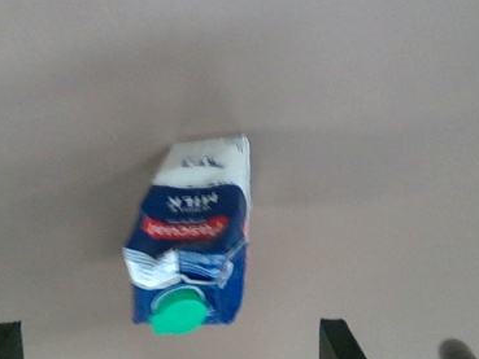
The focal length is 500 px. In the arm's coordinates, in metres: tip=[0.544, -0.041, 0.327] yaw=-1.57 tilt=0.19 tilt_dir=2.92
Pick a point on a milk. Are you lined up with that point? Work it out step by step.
Milk: at (195, 228)
Spot straight below the gripper: (202, 107)
Error right in the picture ≈ 0.001 m
Error up in the picture ≈ -0.040 m
Picture right, in the arm's axes = (cos(yaw), sin(yaw)) = (cos(-1.57), sin(-1.57)) = (0.001, -1.000)
Picture up, in the arm's axes = (-sin(yaw), cos(yaw)) = (1.000, 0.001)
Move = error right · picture right + error up · picture up = 0.001 · (0.001, -1.000) + (-0.040) · (1.000, 0.001) = (-0.040, -0.001) m
Goal = tip + move = (0.544, -0.041) + (-0.040, -0.001) = (0.504, -0.042) m
Distance to move = √((-0.040)² + (-0.001)²) = 0.040 m
Lined up (within 0.02 m)? 0.040 ≥ 0.02, so no
